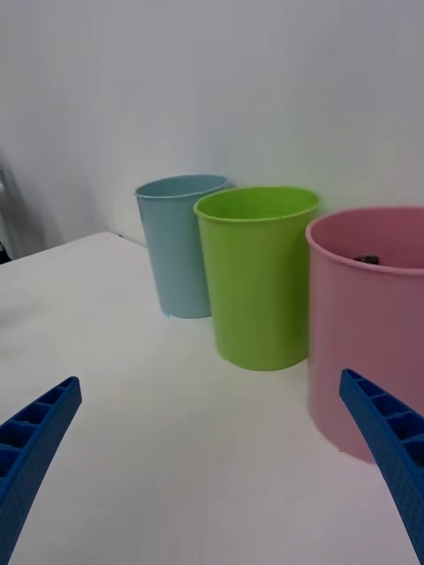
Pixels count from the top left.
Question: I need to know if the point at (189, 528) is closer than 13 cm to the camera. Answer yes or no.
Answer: no

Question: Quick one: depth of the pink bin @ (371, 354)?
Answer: 29.1 cm

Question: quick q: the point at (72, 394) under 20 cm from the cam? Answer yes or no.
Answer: yes

